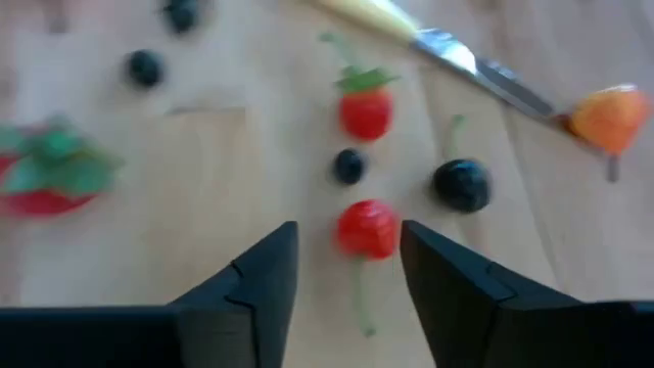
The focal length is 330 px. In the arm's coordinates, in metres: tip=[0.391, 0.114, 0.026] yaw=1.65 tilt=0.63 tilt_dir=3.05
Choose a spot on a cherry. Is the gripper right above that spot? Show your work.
Cherry: pixel (367, 227)
Going straight down, the gripper lands at: (339, 245)
Offset right in the image ≈ 0.010 m
Offset up in the image ≈ 0.006 m
Image right, in the arm's axes = (cos(yaw), sin(yaw)) = (cos(1.65), sin(1.65)) = (-0.079, 0.997)
Image up, in the arm's axes = (-sin(yaw), cos(yaw)) = (-0.997, -0.079)
Move = offset right × image right + offset up × image up = 0.010 × (-0.079, 0.997) + 0.006 × (-0.997, -0.079) = (-0.007, 0.009) m
Target = tip + move = (0.391, 0.114) + (-0.007, 0.009) = (0.384, 0.123) m
Distance to move = √((-0.007)² + 0.009²) = 0.011 m
Lined up (within 0.02 m)? 0.011 < 0.02, so yes
